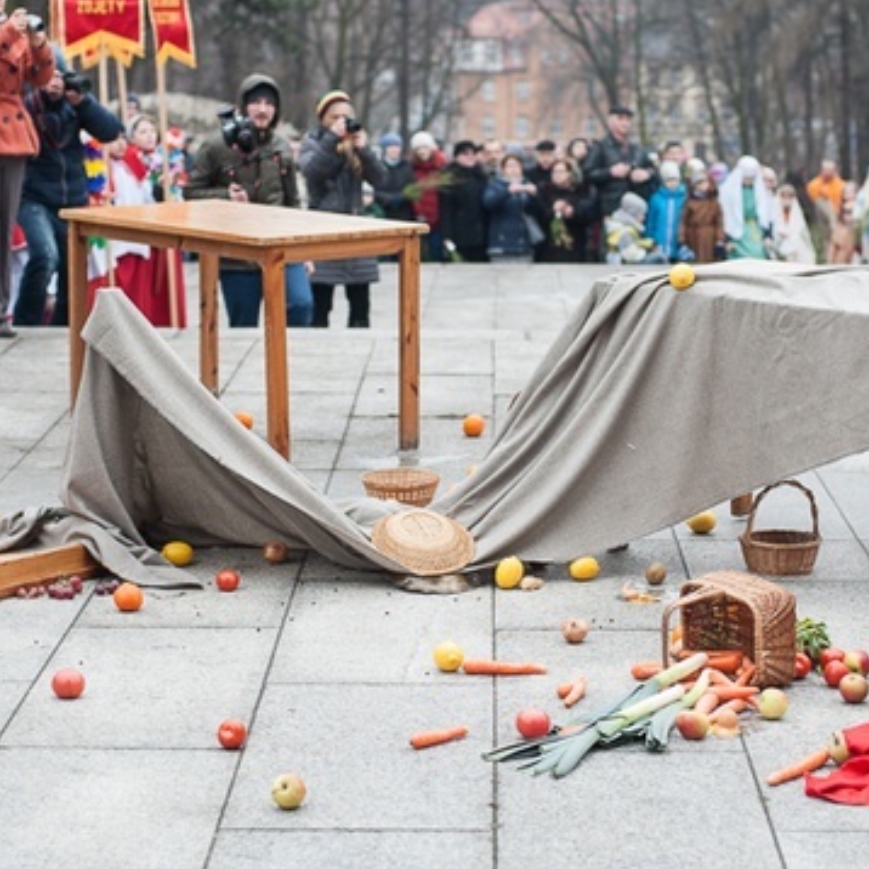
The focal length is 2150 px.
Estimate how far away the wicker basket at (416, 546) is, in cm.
660.4
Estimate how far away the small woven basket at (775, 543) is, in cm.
668.0
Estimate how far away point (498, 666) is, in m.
5.66
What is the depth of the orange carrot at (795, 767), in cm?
490.6
